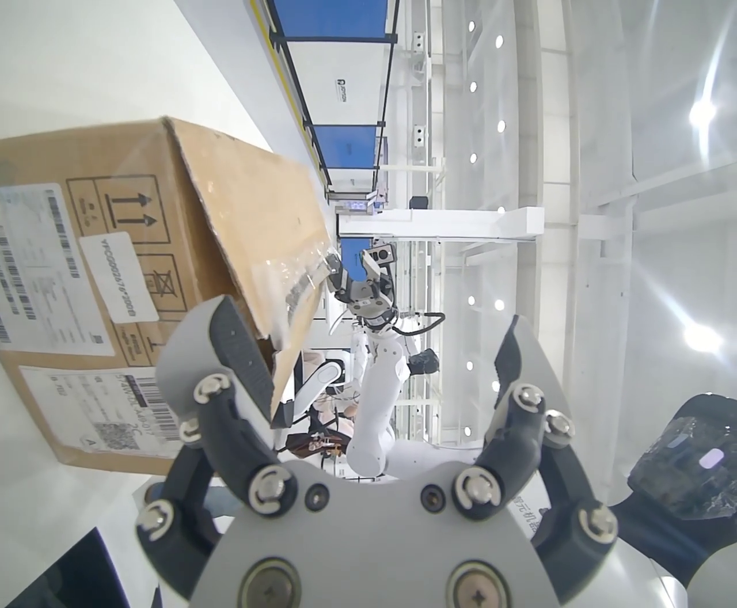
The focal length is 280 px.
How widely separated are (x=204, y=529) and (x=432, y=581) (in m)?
0.057

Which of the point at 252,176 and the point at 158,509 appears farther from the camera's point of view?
the point at 252,176

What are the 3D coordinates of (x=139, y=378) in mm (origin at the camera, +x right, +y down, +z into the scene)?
(-150, 48, 167)

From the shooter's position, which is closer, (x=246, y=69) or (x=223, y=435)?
(x=223, y=435)

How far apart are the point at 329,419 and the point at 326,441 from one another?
0.237 m

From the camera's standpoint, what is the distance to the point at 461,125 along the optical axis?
5.922 meters

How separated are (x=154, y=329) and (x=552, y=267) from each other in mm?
5695

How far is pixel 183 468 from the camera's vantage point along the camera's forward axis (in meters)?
0.073

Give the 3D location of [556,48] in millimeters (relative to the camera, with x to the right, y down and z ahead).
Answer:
(3014, -4293, 4213)

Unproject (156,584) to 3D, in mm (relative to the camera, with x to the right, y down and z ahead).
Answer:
(-567, 721, 626)

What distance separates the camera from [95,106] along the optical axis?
227mm

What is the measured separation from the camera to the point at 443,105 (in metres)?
5.808

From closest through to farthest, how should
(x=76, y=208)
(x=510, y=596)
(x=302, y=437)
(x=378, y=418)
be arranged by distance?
(x=510, y=596) < (x=76, y=208) < (x=378, y=418) < (x=302, y=437)

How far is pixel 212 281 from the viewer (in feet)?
0.512

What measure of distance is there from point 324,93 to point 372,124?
0.771 metres

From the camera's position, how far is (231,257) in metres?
0.152

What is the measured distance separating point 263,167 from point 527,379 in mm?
241

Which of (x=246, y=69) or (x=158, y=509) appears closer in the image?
(x=158, y=509)

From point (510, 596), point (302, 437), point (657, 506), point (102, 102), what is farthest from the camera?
point (302, 437)

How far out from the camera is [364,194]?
5.847 m

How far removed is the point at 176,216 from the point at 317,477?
0.449ft

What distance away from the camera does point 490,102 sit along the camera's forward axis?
17.419 feet

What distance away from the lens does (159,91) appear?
12.06 inches
